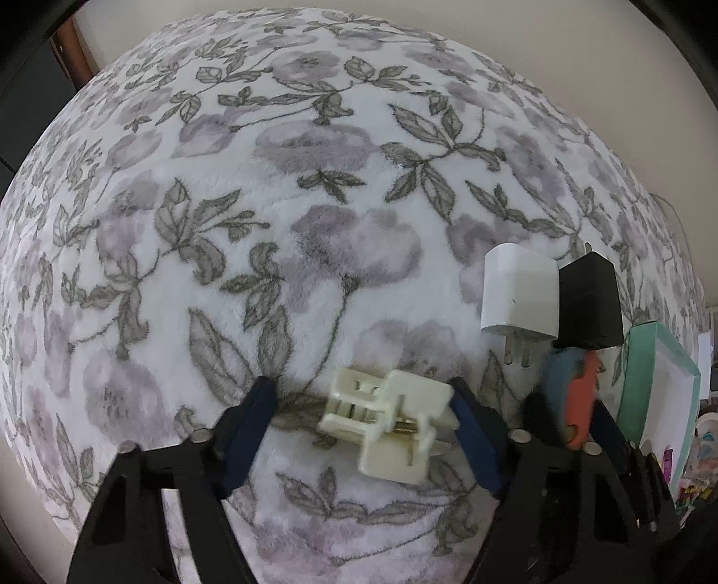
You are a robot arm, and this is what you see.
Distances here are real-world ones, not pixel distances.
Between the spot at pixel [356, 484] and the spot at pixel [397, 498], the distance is 2.2 cm.
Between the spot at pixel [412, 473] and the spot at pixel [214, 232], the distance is 14.6 cm.
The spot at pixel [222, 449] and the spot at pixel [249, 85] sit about 24.1 cm from each other.
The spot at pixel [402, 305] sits 12.8 cm from the camera.
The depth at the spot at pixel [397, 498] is 10.9 cm.
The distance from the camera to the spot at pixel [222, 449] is 6.5 cm.
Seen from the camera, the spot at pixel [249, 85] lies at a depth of 15.4 cm.
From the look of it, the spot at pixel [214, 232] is 12.6 cm from the camera.
